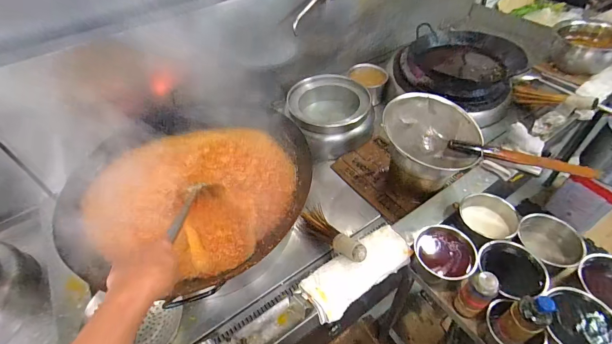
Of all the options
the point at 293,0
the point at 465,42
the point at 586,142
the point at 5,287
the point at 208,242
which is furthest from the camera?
the point at 586,142

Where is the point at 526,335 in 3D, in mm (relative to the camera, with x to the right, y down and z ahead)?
(497, 369, 708)

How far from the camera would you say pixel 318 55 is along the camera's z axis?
4.837ft

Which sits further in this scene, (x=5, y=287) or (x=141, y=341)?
(x=5, y=287)

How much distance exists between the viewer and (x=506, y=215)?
0.921m

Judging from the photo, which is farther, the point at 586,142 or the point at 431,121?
the point at 586,142

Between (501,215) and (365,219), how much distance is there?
15.92 inches

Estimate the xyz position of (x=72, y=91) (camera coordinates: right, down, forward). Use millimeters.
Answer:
(-748, -258, 1006)

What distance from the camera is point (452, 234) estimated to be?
86.4cm

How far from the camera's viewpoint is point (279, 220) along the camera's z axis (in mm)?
784

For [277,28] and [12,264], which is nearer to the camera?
[12,264]

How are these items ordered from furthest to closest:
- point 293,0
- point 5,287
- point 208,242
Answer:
point 293,0, point 5,287, point 208,242

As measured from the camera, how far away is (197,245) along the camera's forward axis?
2.468 ft

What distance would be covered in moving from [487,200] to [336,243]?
501 mm

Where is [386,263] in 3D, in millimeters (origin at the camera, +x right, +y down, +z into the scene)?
(219, 250, 854)

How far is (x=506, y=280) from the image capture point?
2.617 feet

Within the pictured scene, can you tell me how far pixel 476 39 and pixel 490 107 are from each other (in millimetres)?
323

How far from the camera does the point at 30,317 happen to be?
89.7 cm

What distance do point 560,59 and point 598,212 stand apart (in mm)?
860

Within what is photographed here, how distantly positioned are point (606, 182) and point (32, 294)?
2.470 m

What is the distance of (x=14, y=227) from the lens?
1.075m

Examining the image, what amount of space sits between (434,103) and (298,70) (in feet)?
2.195

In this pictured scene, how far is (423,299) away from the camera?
1.418 m
